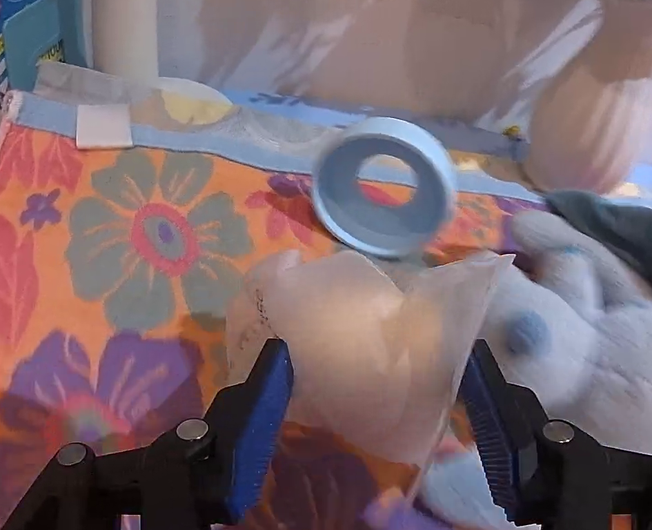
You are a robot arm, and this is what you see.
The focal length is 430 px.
* **viewer distance to the grey plush at (x=599, y=352):** 13.1 cm
* **the point at (x=244, y=361) camera distance:** 15.5 cm
* **the white vase at (x=592, y=125) depth:** 23.1 cm
* **the point at (x=552, y=102) depth beyond the point at (x=515, y=367):** 11.9 cm
* **excess range of the flowered worktop at (x=33, y=263) relative to the point at (x=592, y=384):** 3.9 cm
